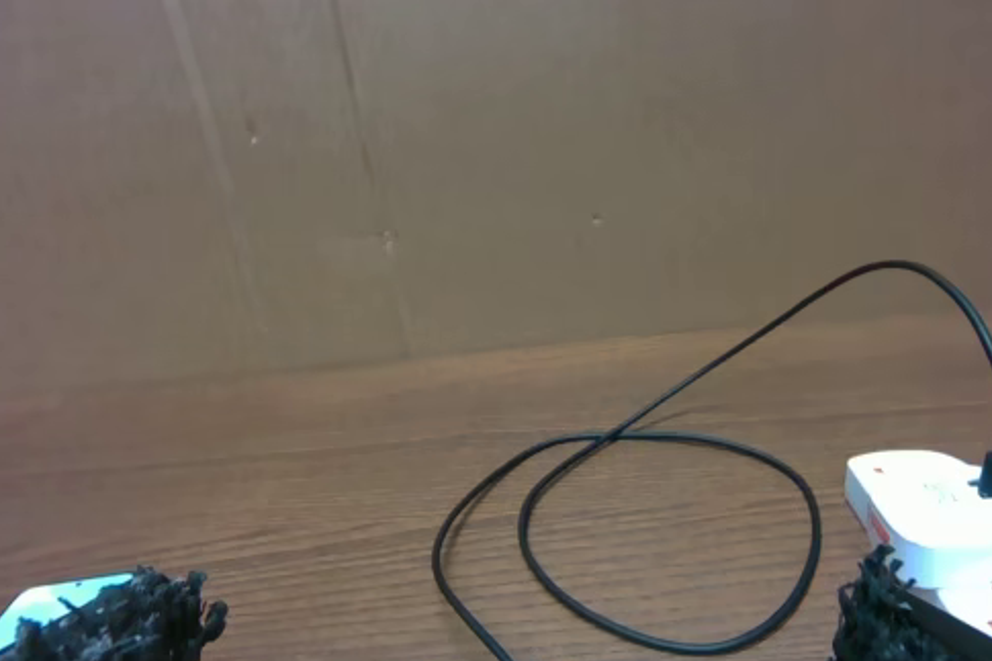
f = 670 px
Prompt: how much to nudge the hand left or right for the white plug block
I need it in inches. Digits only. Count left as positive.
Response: -7.2

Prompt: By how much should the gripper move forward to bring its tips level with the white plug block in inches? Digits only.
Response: 5.9

